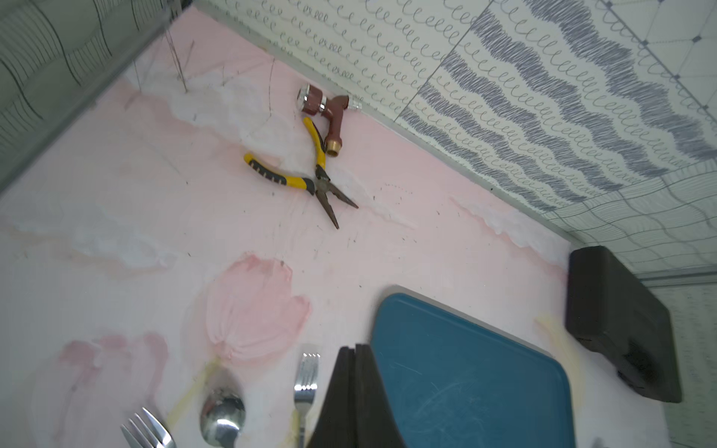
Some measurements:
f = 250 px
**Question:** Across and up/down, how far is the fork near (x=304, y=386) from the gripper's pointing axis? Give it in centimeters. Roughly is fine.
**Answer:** Left by 5 cm; down by 19 cm.

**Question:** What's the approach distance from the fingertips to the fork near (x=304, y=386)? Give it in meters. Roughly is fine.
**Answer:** 0.11 m.

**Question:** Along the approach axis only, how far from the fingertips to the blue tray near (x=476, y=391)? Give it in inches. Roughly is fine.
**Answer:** 6 in.

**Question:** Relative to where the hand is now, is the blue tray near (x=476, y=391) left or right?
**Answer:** Right.

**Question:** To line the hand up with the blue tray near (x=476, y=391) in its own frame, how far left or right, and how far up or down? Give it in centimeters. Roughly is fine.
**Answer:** Right by 17 cm; down by 27 cm.

